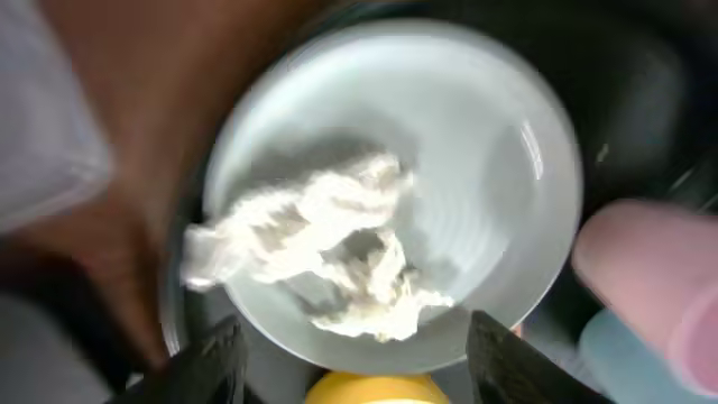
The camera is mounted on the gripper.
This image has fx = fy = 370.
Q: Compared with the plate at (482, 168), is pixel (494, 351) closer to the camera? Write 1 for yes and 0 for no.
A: 1
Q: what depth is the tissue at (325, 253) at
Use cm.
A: 21.4 centimetres.
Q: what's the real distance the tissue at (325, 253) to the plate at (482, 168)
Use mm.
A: 102 millimetres.
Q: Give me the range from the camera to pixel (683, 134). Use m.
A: 0.221 metres.
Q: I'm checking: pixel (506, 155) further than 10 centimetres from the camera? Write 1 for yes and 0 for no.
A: 1
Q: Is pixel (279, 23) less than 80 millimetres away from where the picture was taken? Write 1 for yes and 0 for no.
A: 0
